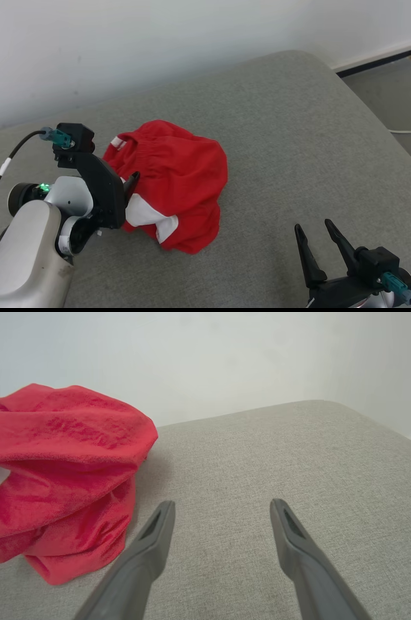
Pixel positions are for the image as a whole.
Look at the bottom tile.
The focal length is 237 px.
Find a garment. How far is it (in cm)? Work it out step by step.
Location: (50, 467)
Endpoints: (0, 563), (65, 387)
Size in pixels = sqrt((65 - 0)^2 + (563 - 387)^2) = 188 px
Real size ≈ 15.7 cm
Distance = focal length * real size / size in pixels = 237 * 15.7 / 188 = 19.8 cm
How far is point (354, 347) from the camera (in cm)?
62.9
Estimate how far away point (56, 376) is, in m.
0.54
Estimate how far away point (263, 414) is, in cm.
45.0
